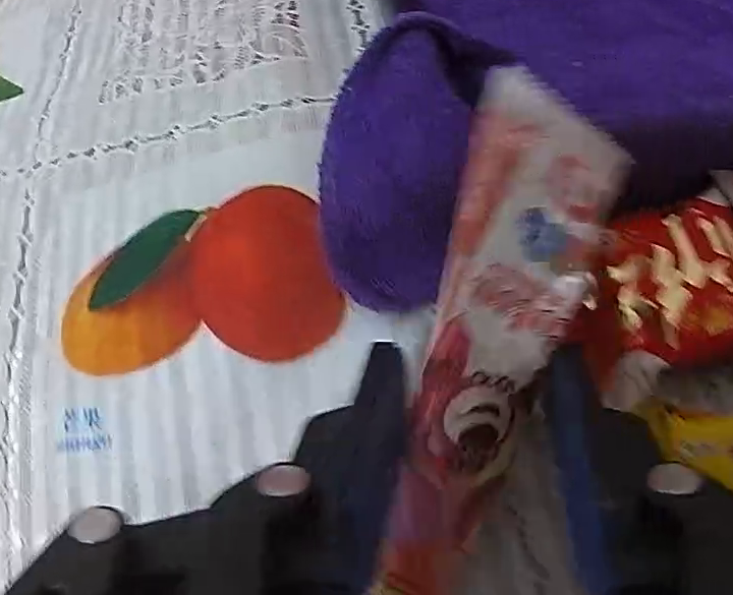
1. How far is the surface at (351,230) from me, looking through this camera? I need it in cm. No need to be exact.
14 centimeters
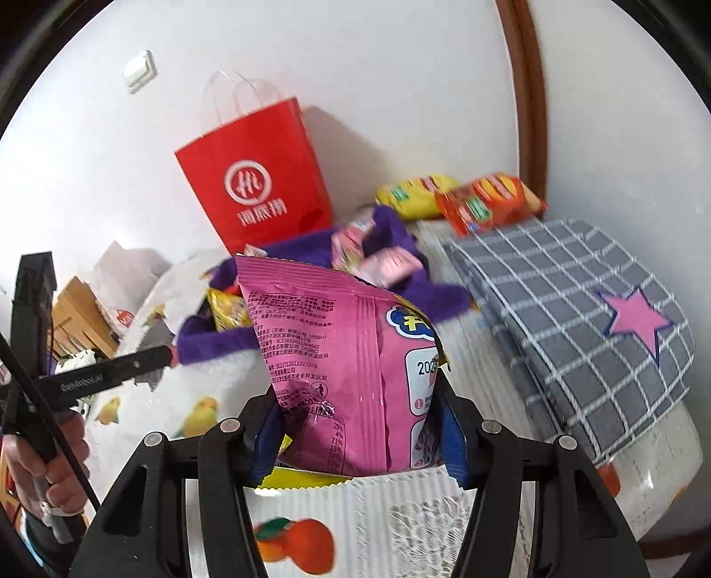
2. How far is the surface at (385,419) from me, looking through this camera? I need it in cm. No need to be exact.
9 centimeters
